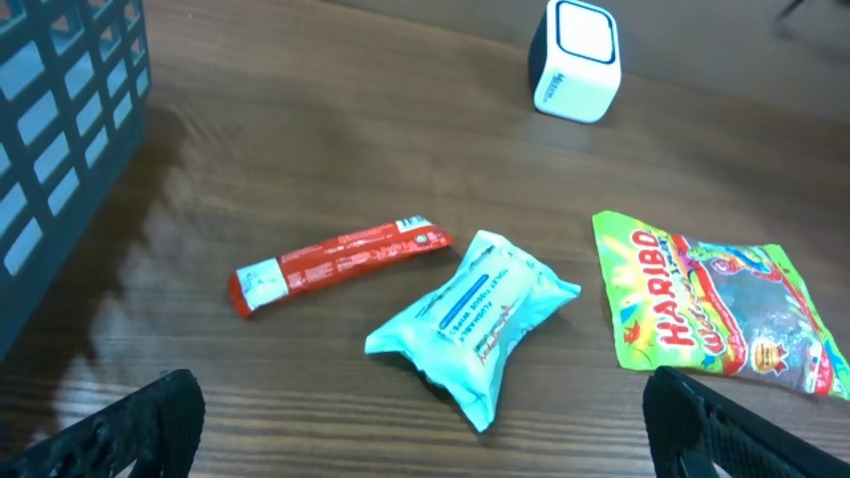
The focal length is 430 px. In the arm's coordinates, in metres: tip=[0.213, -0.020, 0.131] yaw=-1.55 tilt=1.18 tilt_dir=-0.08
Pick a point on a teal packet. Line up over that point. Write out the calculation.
Teal packet: pixel (461, 327)
Where the gripper would land: below the image
Gap right in the image ≈ 0.050 m
Gap up in the image ≈ 0.088 m
Image right, in the arm's axes = (cos(yaw), sin(yaw)) = (cos(-1.55), sin(-1.55)) = (0.021, -1.000)
Image up, in the arm's axes = (-sin(yaw), cos(yaw)) = (1.000, 0.021)
Move = gap right * image right + gap up * image up = 0.050 * (0.021, -1.000) + 0.088 * (1.000, 0.021) = (0.089, -0.048) m
Goal = tip + move = (0.213, -0.020) + (0.089, -0.048) = (0.302, -0.068) m
Distance to move = sqrt(0.089^2 + (-0.048)^2) = 0.101 m
Lined up already (within 0.02 m)? 0.101 >= 0.02, so no
